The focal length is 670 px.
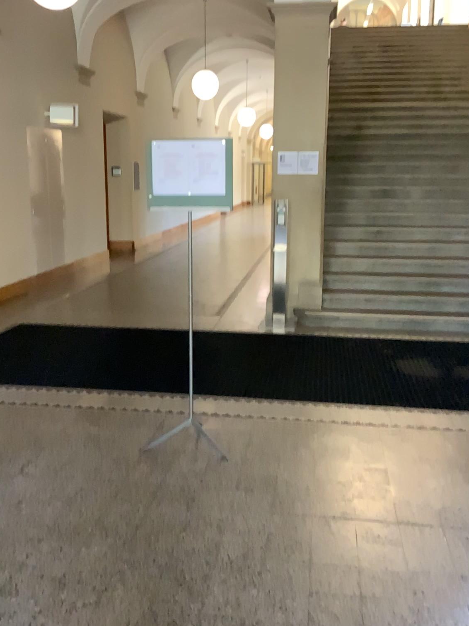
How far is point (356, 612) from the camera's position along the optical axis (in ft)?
8.26

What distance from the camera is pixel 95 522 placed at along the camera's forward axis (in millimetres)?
3095

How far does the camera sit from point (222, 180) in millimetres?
3738

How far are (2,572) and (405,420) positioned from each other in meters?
2.68

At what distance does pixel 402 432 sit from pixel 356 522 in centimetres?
118

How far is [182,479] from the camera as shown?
356 cm

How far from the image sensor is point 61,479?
351cm

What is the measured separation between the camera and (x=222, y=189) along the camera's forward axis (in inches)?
148

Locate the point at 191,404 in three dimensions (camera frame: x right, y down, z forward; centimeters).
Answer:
(-30, 63, 462)

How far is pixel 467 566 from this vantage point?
110 inches

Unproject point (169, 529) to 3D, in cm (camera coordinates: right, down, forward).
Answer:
(-30, 99, 306)

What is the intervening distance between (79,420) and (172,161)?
179cm

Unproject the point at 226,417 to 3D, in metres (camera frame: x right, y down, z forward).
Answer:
(-0.06, 0.69, 4.47)

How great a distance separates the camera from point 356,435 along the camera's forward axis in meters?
4.15

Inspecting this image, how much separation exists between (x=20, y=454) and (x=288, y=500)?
156cm

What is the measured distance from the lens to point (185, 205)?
3.79 m
